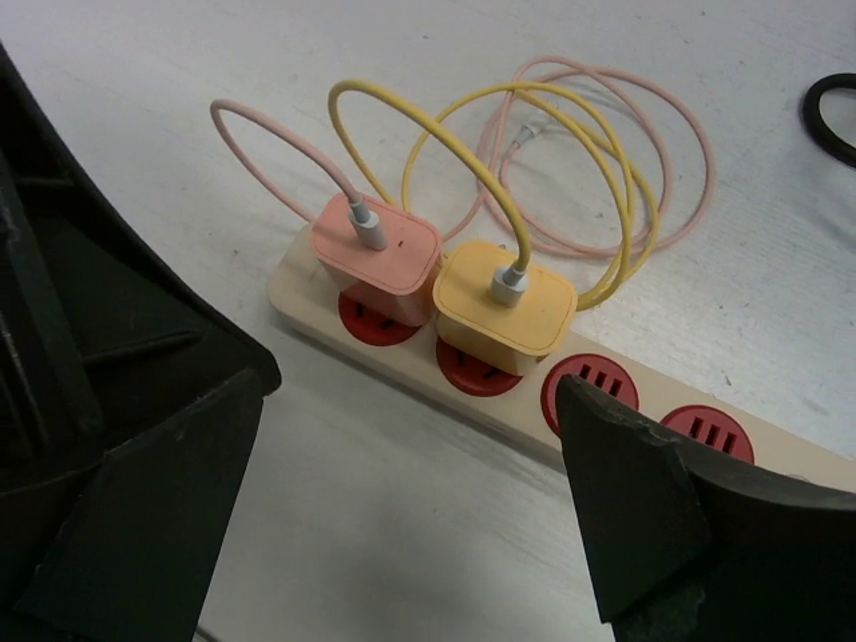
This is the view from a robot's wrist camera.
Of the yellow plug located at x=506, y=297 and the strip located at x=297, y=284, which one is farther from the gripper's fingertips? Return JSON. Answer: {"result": "strip"}
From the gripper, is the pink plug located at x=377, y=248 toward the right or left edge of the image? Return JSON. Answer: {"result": "left"}
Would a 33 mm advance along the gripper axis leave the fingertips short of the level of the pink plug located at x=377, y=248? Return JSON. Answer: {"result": true}
